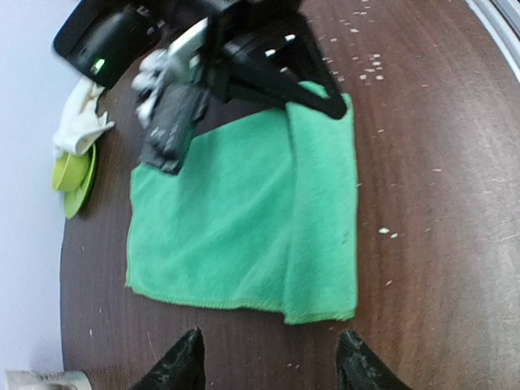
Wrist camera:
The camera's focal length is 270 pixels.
In the gripper's forward direction, the gap from the tips to the green towel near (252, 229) measures 10.4cm.
Relative to the end effector, the green towel falls on the left.
